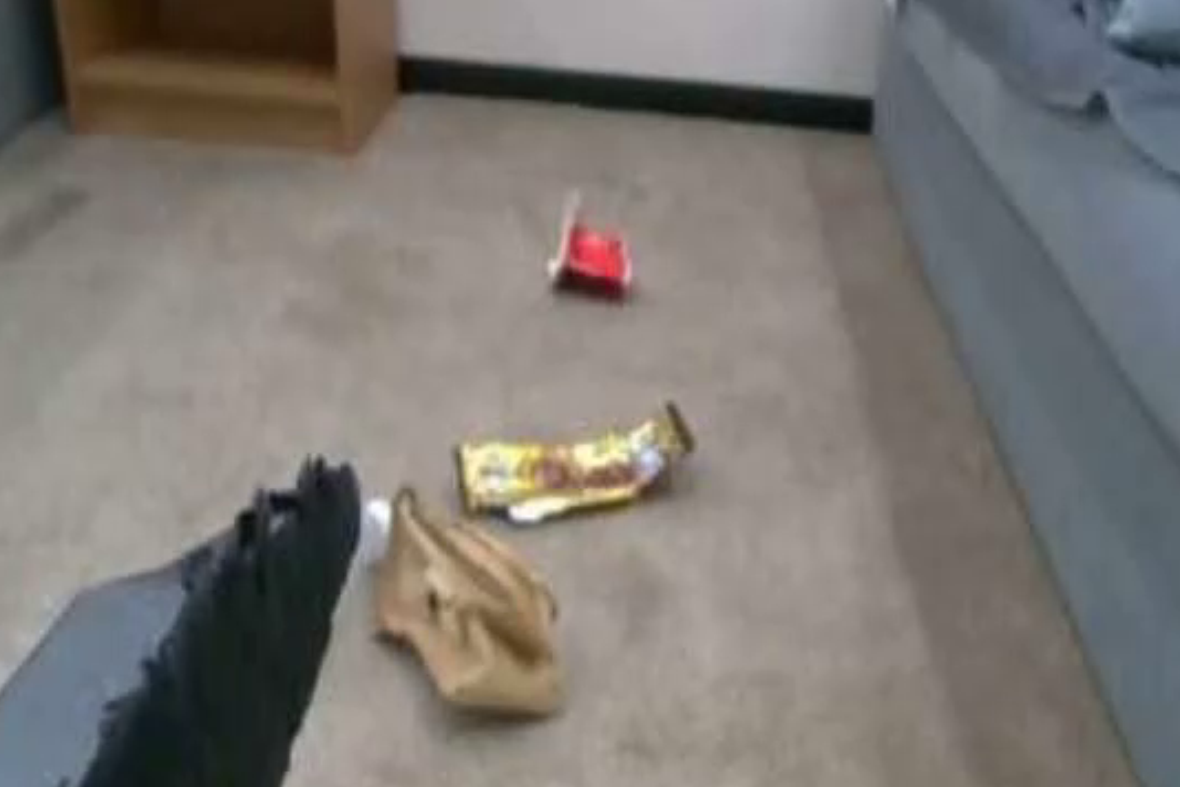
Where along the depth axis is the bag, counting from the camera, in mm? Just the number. 716
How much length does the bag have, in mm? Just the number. 163
